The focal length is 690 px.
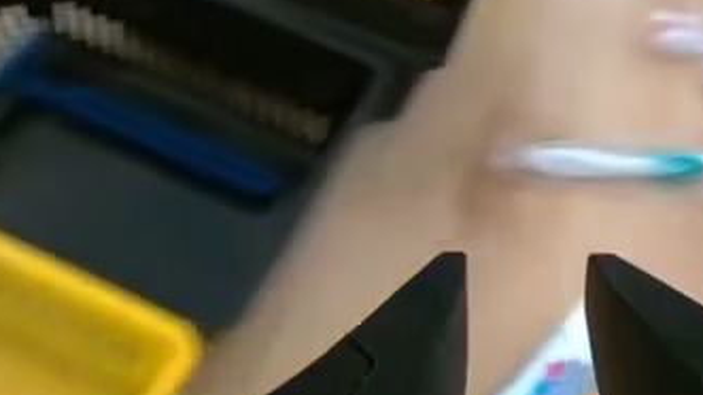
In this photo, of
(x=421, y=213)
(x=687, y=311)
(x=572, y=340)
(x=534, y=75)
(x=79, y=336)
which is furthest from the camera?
(x=534, y=75)

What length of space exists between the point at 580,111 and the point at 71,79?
0.225 meters

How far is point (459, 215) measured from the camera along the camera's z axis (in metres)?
0.280

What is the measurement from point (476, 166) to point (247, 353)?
124 mm

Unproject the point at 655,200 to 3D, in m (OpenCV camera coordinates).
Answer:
(0.139, 0.002, 0.299)

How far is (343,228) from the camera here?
27.0 centimetres

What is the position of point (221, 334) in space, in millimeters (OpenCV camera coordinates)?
(-40, 44, 234)

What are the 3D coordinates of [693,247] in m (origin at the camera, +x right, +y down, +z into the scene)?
(0.152, 0.023, 0.286)

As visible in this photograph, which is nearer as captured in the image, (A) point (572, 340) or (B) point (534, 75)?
(A) point (572, 340)

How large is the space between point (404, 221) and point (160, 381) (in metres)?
0.126

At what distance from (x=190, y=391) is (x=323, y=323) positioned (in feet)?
0.155

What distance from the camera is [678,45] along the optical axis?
14.53 inches

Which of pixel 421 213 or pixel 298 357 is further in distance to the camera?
pixel 421 213

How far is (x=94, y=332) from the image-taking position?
0.626 ft

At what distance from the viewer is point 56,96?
28.0cm

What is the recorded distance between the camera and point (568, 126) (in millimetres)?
319

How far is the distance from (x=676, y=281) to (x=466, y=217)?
9.4 centimetres

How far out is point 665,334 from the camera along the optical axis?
72 mm

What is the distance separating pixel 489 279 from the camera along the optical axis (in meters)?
0.265

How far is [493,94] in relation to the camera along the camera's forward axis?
1.064 feet

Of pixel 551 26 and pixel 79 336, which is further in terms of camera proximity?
pixel 551 26

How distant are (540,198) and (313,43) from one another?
118 millimetres

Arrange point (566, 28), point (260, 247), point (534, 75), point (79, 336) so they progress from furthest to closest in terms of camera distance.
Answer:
1. point (566, 28)
2. point (534, 75)
3. point (260, 247)
4. point (79, 336)
